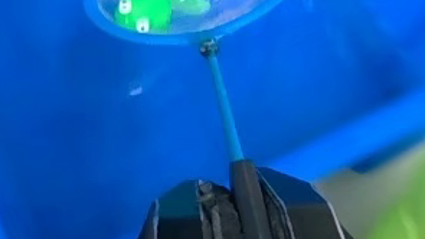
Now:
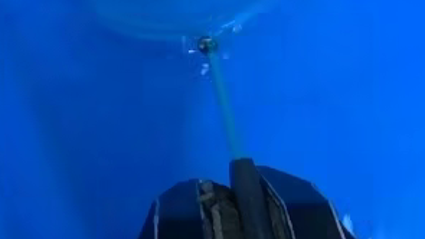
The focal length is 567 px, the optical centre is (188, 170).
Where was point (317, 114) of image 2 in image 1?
out of view
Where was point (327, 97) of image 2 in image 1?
out of view
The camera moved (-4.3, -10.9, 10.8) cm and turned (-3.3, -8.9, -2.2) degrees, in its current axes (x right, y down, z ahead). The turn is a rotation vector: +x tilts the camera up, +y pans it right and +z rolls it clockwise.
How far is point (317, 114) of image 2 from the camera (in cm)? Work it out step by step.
Match in image 1: out of view, so can't triangulate
Depth by eye ≈ 15.4 cm
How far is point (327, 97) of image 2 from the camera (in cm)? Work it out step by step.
Match in image 1: out of view, so can't triangulate
Depth by eye ≈ 15.5 cm
